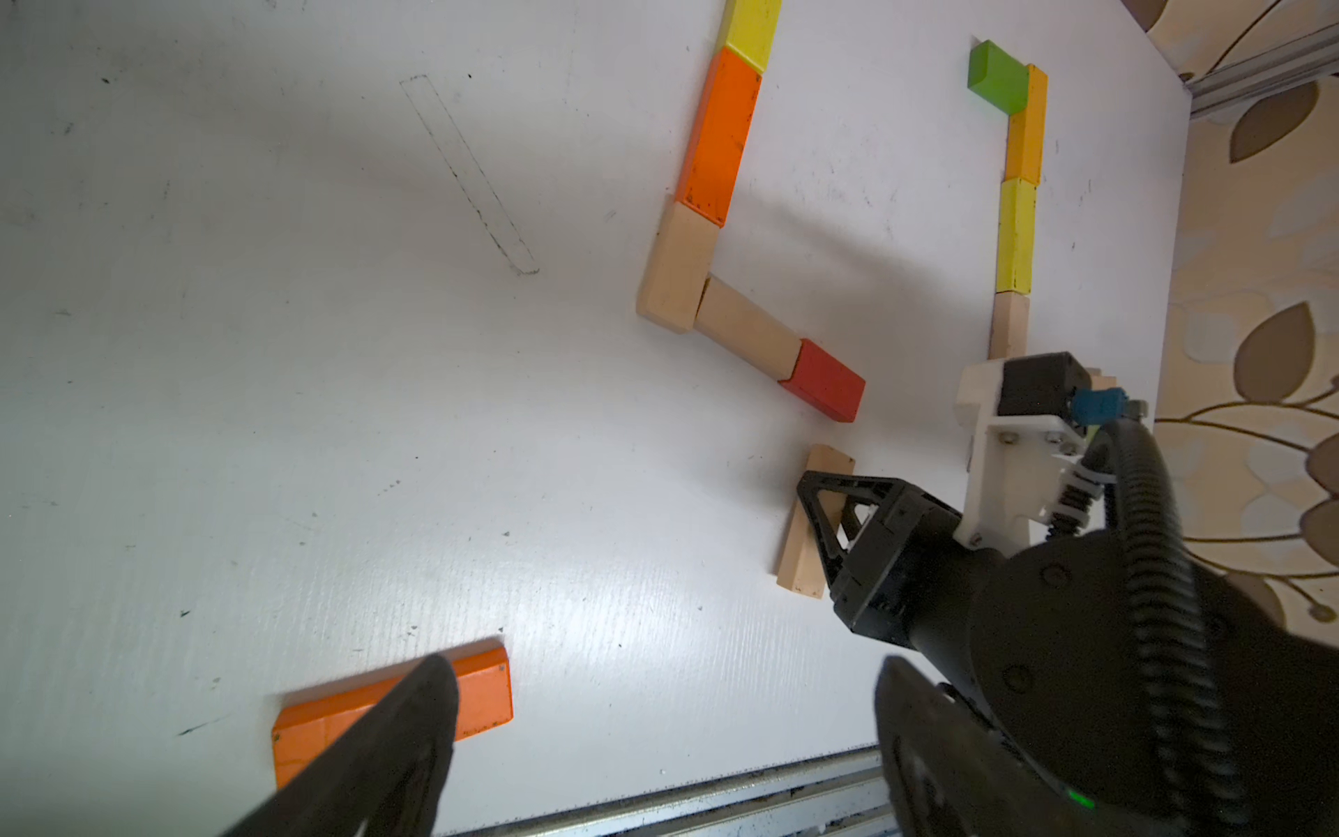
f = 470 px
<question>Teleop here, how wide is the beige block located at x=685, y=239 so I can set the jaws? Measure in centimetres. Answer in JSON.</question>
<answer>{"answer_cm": 3}</answer>
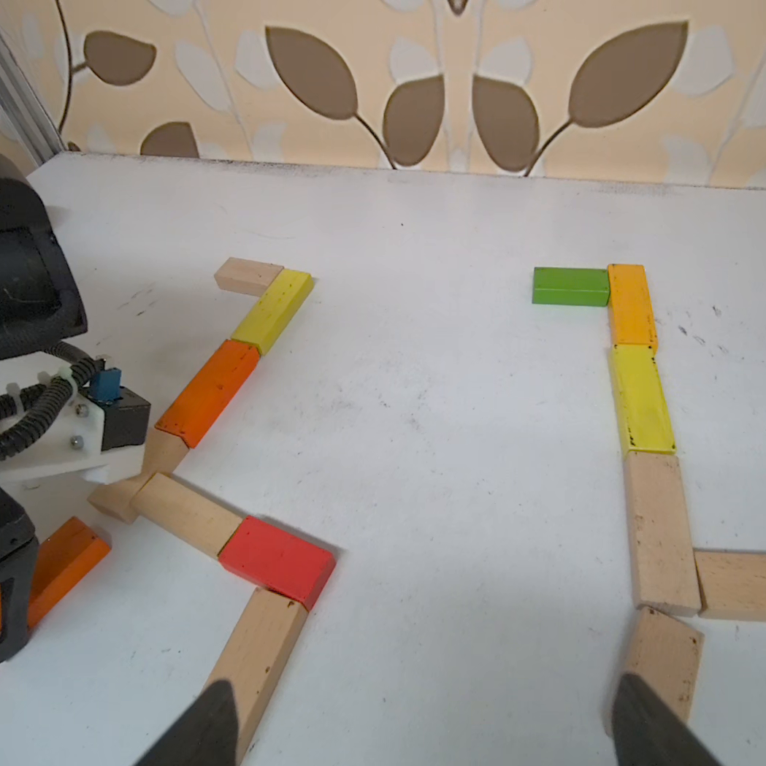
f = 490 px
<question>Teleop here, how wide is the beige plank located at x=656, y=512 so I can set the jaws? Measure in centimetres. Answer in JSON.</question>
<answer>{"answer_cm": 3}</answer>
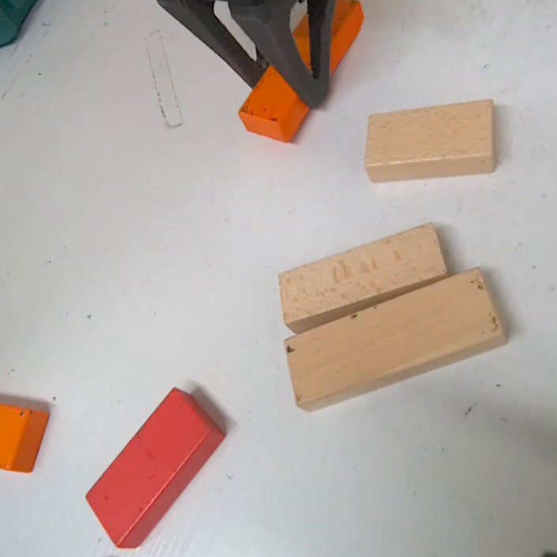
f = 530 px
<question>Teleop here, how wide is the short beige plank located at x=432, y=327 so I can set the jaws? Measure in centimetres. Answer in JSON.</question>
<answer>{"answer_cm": 3}</answer>
